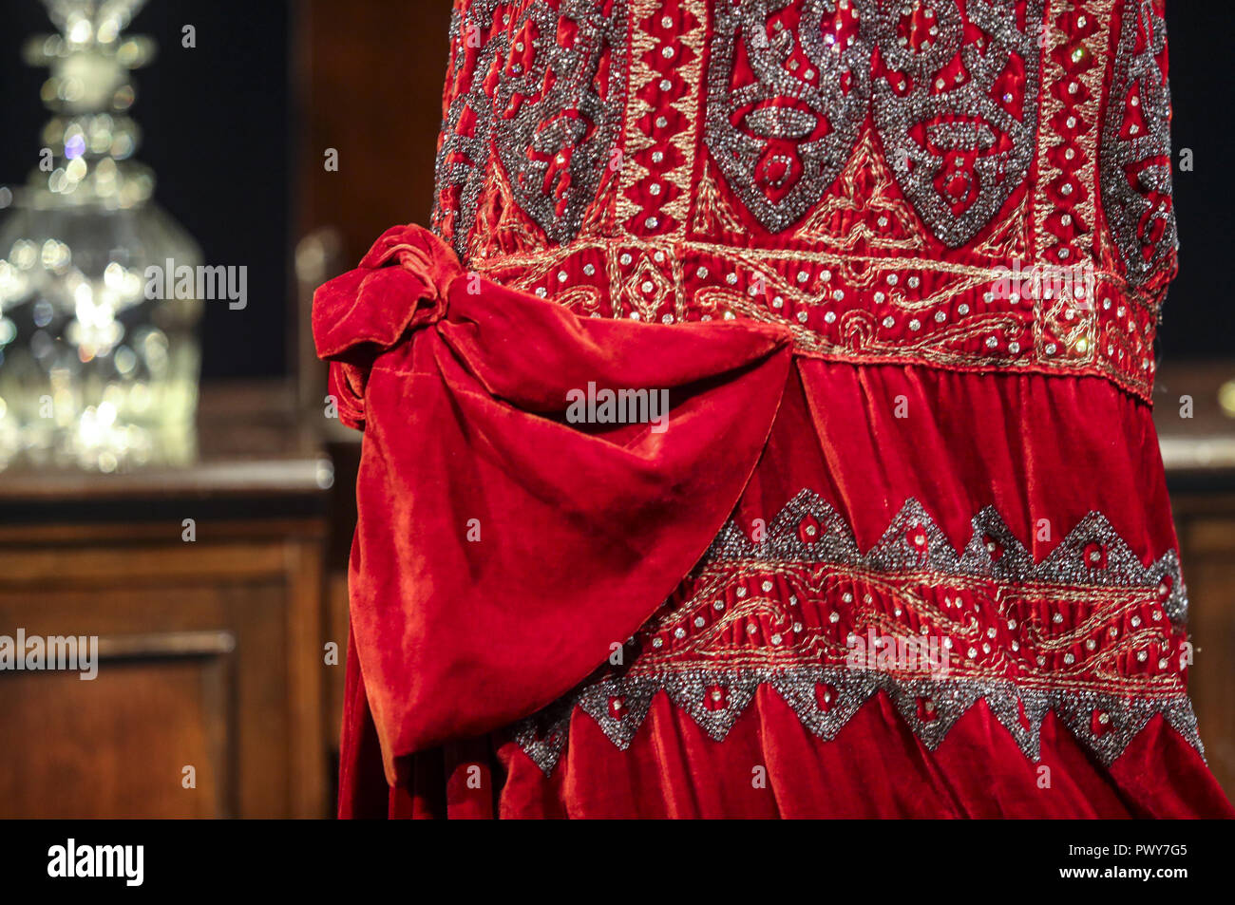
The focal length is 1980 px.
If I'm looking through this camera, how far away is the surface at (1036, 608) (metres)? approx. 1.074 metres
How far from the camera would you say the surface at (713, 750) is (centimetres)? approx. 102.4 centimetres
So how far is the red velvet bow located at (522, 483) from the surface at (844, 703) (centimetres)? approx. 20.4 centimetres
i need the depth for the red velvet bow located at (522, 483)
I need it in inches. approx. 40.6 inches
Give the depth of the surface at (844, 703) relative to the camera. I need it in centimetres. approx. 103.4 centimetres
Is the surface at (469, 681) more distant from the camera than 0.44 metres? yes
